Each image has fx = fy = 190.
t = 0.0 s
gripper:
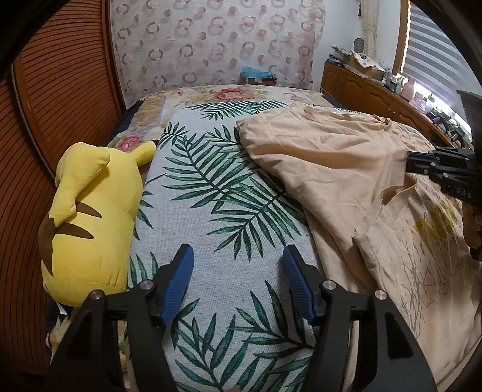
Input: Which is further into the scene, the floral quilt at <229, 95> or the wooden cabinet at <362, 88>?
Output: wooden cabinet
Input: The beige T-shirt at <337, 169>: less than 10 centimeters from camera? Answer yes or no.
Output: No
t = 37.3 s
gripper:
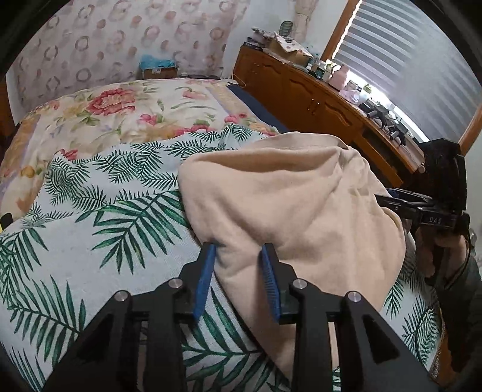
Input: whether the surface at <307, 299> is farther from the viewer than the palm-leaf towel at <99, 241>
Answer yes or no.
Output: No
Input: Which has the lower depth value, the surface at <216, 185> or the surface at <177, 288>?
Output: surface at <177, 288>
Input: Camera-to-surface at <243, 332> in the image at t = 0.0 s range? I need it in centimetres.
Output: 9.1
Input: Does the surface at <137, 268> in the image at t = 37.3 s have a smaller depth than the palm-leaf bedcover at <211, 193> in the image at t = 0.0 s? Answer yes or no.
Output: Yes
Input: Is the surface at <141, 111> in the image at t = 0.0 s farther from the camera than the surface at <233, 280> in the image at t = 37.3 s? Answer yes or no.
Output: Yes
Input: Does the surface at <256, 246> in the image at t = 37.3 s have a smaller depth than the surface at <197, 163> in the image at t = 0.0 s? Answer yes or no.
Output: Yes
